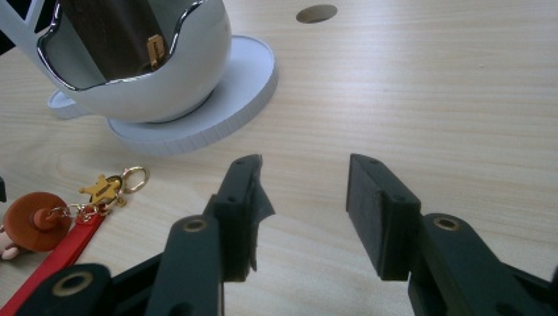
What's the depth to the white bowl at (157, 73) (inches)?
7.0 inches
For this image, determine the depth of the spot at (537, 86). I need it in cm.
19.2 centimeters
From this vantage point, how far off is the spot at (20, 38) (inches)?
10.3 inches
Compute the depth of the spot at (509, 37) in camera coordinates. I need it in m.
0.235 meters
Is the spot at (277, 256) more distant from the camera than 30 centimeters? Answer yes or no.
No
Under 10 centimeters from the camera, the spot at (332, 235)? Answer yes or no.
No
